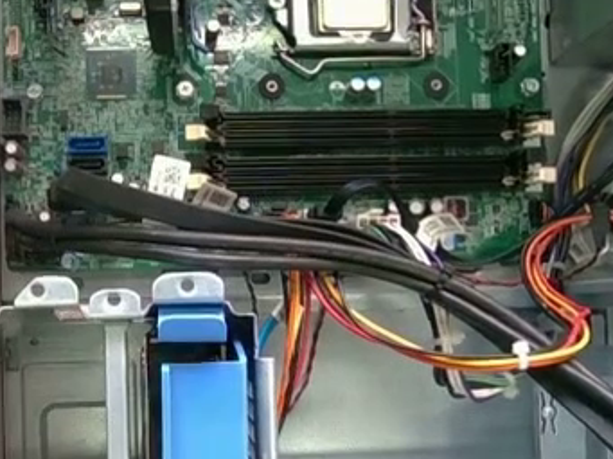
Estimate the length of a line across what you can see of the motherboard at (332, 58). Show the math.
True size: about 24.4 cm
Endpoints: (0, 58), (541, 58)
Size in pixels = 541 - 0 = 541 px
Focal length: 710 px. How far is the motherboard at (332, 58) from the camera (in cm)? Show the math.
Depth = focal length * true size / size in pixels = 710 * 24.4 / 541 = 32.0 cm
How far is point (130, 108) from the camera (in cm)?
31.4
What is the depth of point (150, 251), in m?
0.244
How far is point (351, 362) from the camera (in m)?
0.332
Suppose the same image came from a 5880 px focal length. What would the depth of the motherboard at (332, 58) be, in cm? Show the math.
Depth = focal length * true size / size in pixels = 5880 * 24.4 / 541 = 265.2 cm
